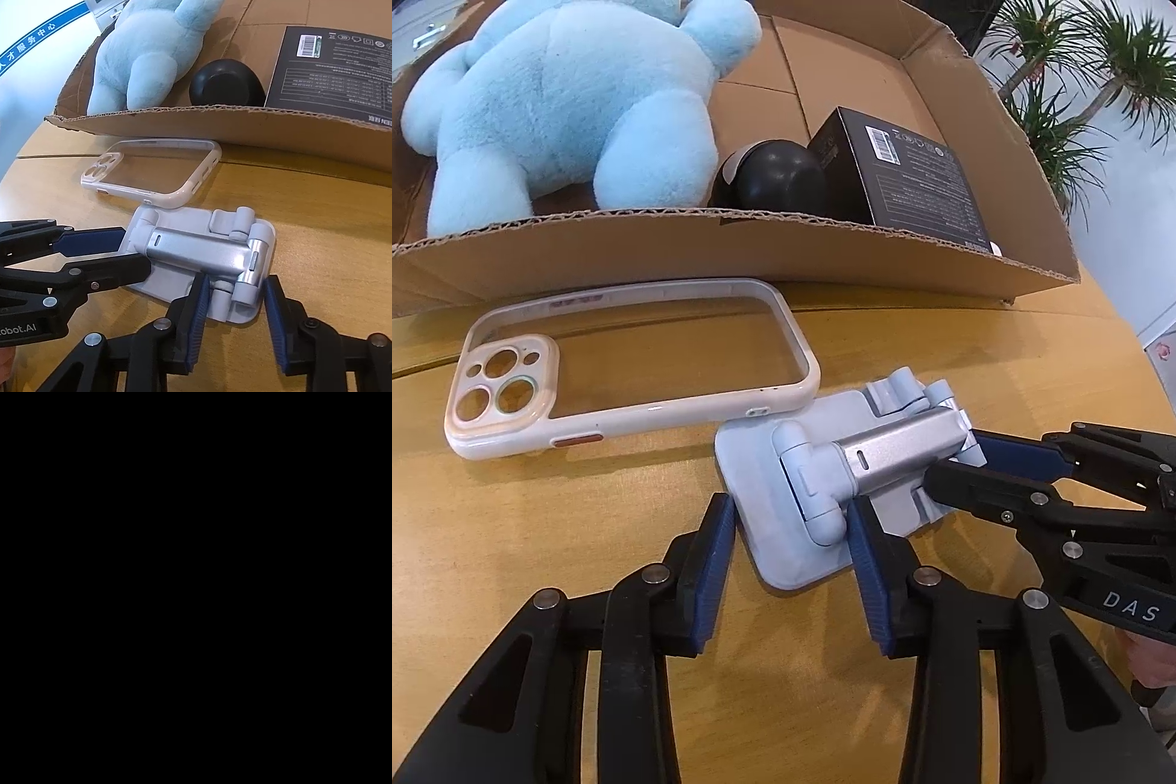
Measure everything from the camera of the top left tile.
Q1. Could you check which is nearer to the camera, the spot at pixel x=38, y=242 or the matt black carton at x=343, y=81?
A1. the matt black carton at x=343, y=81

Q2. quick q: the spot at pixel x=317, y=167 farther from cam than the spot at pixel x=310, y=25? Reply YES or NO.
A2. NO

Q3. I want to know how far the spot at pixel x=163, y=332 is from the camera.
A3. 7.1 cm

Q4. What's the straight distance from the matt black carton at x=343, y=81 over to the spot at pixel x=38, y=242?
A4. 23.2 cm

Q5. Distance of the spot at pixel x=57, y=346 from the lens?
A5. 14.8 cm

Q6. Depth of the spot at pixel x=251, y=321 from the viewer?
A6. 11.1 cm

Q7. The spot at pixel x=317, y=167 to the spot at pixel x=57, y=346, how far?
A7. 26.2 cm

